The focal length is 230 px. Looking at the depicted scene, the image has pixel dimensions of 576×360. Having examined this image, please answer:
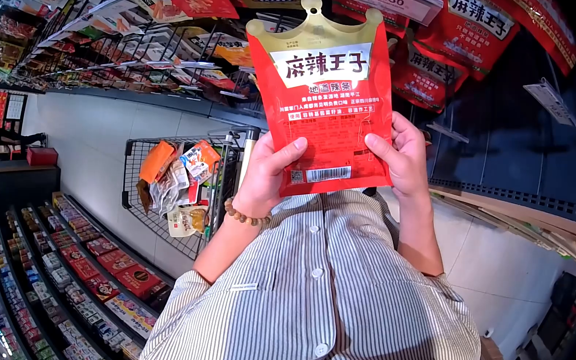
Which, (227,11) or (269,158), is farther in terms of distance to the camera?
(227,11)

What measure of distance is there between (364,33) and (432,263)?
38.2cm

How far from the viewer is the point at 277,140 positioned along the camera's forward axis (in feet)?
0.968

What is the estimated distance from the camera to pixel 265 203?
31.9cm

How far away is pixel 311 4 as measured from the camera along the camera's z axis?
0.218 metres

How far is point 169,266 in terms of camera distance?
5.510 ft

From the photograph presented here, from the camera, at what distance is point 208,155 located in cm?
79.4

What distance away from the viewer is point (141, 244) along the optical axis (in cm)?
177.2

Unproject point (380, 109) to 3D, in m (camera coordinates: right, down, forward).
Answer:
(0.127, -0.094, 0.275)

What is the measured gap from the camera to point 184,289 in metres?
0.304

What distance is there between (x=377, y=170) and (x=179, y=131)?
1.653m

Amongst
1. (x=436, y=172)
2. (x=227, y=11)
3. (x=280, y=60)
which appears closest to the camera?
(x=280, y=60)

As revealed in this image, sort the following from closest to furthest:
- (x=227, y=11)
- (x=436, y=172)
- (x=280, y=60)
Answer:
1. (x=280, y=60)
2. (x=227, y=11)
3. (x=436, y=172)

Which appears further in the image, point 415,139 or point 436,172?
point 436,172

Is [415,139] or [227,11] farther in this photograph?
[227,11]

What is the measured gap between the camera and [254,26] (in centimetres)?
22.7

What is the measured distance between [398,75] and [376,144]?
0.521m

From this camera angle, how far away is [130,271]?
1467 mm

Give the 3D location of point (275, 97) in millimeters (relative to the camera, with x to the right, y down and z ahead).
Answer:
(-14, -105, 272)

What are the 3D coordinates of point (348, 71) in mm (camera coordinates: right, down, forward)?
(80, -137, 256)

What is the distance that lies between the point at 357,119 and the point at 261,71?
13.6 centimetres

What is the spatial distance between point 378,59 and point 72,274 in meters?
2.277

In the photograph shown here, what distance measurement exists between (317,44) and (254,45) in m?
0.078
